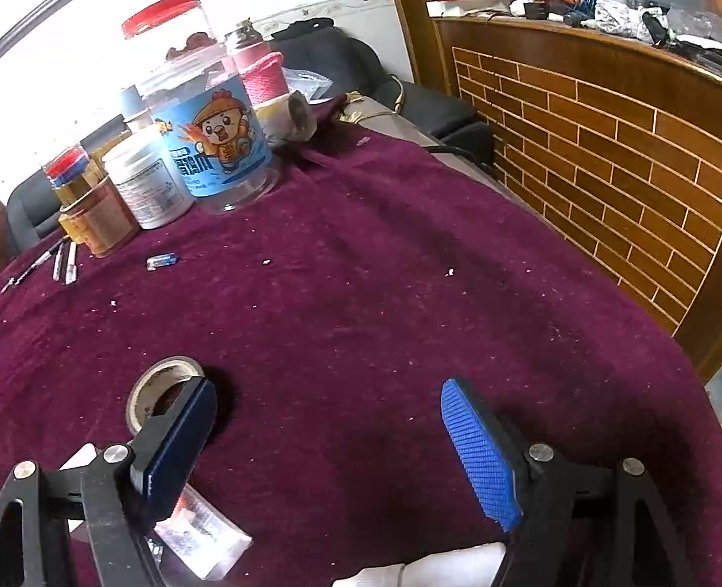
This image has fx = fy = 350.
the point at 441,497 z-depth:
13 centimeters.
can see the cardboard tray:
NO.
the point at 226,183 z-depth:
31 centimeters.
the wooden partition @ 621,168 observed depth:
55 centimeters.
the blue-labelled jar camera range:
28 centimeters.
